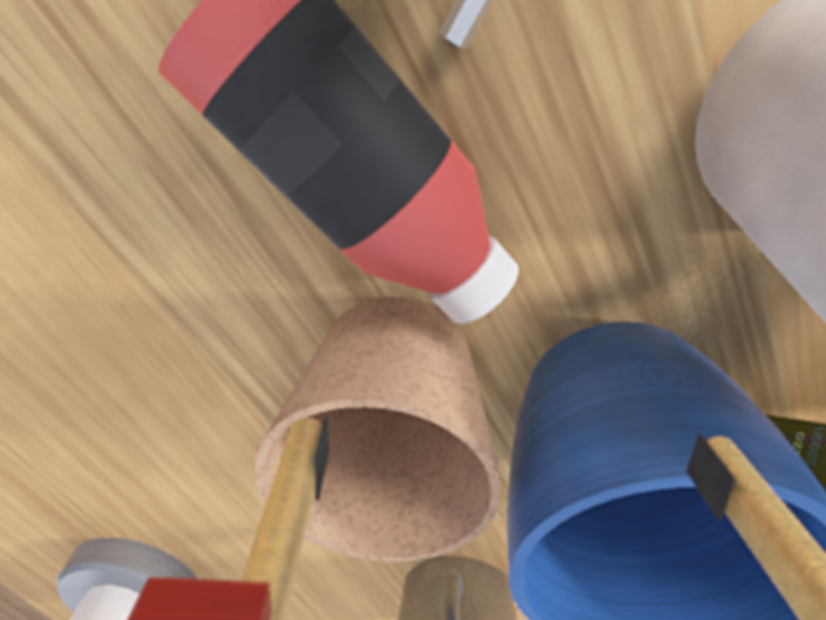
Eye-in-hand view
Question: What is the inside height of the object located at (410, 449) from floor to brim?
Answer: 7.0 cm.

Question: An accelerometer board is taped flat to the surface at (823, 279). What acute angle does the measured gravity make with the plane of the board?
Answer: 0°.

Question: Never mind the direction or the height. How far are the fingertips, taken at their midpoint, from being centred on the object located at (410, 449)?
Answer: 7.2 cm.

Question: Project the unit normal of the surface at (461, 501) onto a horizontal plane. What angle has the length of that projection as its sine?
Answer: 83°.

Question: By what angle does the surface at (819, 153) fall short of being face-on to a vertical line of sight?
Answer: 90°.

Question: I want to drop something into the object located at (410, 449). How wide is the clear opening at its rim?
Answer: 7.9 cm.

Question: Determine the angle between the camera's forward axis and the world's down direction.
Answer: 34°.

